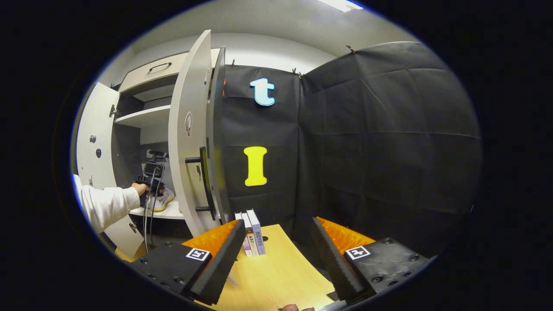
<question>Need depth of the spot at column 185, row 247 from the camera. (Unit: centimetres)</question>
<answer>6.3</answer>
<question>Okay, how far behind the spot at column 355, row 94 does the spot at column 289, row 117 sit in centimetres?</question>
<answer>45.8</answer>
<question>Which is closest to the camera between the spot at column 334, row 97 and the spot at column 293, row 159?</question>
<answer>spot at column 334, row 97</answer>
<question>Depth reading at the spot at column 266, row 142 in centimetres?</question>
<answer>100.5</answer>
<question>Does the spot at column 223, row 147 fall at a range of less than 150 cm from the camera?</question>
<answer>yes</answer>
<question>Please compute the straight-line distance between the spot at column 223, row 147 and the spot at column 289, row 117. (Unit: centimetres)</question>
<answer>56.3</answer>
